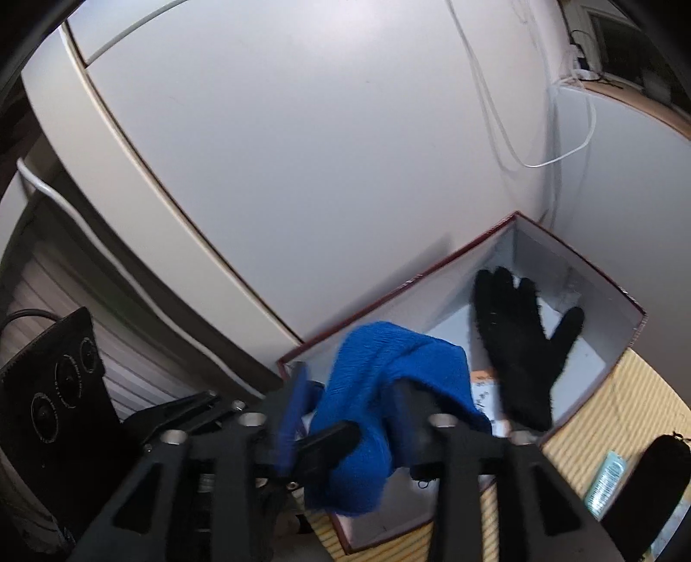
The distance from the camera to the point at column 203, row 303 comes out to 7 inches.
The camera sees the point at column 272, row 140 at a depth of 6 inches.
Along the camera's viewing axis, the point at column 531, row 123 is 11 inches out.
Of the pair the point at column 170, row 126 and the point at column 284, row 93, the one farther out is the point at column 284, row 93.
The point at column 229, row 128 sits 5 inches from the camera.
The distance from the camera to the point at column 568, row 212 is 17 inches.
